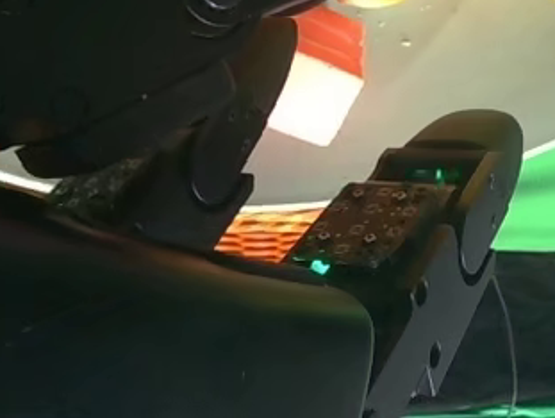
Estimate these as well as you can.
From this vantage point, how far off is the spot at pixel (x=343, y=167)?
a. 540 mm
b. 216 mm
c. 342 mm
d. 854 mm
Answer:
b
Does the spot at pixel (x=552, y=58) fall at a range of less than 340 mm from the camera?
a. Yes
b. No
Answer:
a
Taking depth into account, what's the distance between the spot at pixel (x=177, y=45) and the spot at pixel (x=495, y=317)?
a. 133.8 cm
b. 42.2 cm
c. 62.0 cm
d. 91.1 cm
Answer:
d
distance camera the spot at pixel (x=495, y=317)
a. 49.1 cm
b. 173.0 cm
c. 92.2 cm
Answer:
c
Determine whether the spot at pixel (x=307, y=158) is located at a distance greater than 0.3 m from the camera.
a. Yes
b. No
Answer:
b
